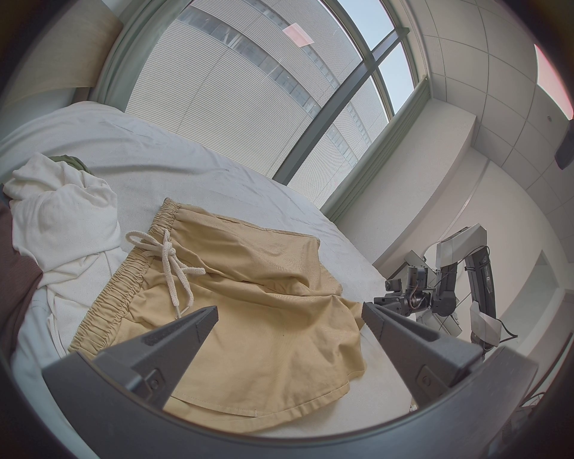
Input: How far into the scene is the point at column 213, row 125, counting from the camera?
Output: 0.9 metres.
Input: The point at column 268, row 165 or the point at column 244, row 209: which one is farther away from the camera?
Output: The point at column 268, row 165.
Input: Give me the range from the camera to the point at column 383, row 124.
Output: 1.6 metres.
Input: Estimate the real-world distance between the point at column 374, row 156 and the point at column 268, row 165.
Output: 1.3 metres.
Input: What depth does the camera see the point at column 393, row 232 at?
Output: 1.7 metres.
